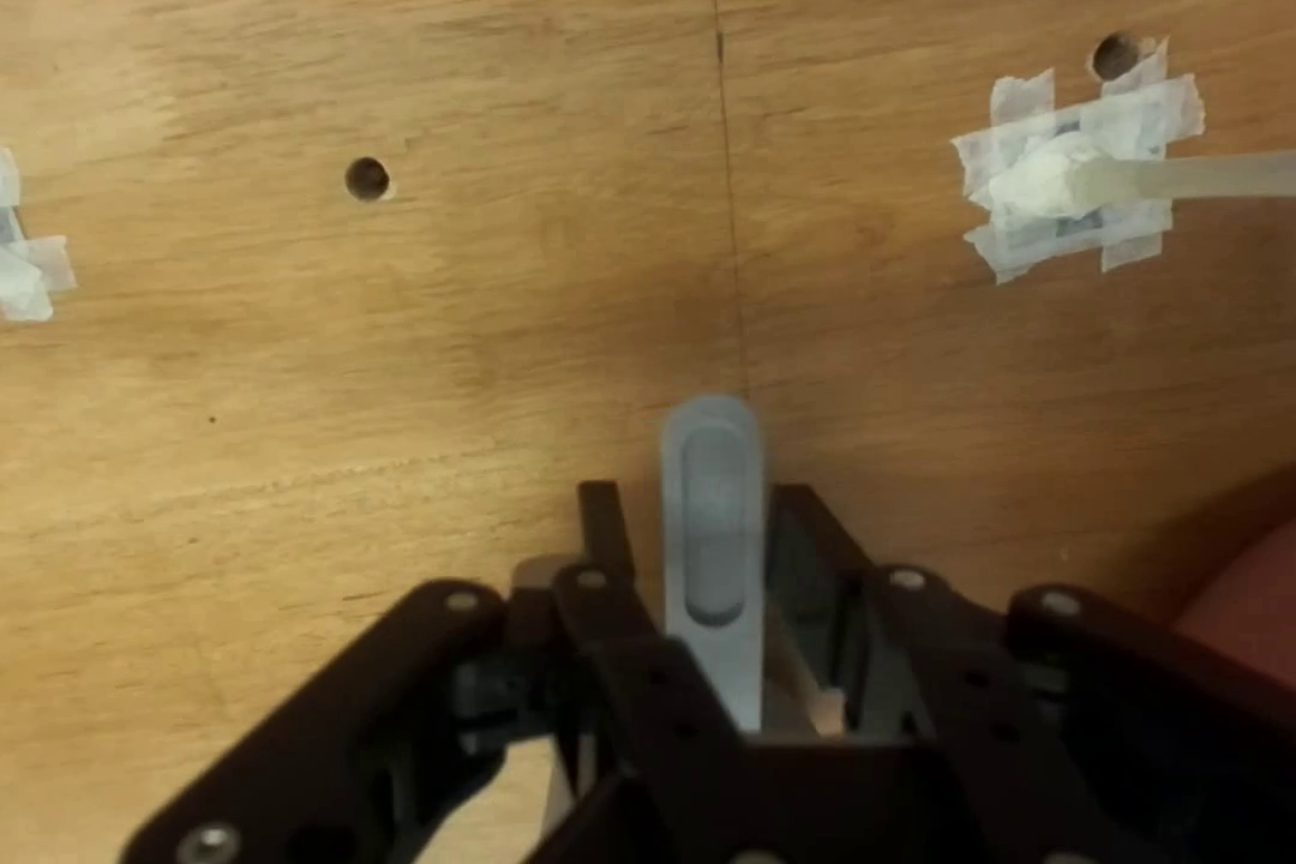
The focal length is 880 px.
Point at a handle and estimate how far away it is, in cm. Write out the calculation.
Location: (715, 540)
Endpoints: (662, 565), (764, 562)
Apparent size = √((764 − 662)² + (565 − 562)²) = 102 px
True size ≈ 1.9 cm
Depth = focal length × true size / apparent size = 880 × 1.9 / 102 = 16.4 cm
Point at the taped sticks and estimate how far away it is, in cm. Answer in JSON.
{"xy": [1188, 181], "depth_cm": 15.8}
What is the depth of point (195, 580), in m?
0.246
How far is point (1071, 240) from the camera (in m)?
0.197
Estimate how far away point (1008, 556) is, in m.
0.230
